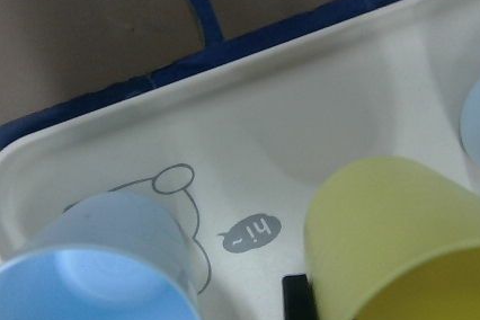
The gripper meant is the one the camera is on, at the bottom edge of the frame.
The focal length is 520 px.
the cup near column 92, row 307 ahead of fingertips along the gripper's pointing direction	6 cm
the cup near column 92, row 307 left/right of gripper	Left
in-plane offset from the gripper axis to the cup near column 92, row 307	Left by 9 cm, down by 3 cm
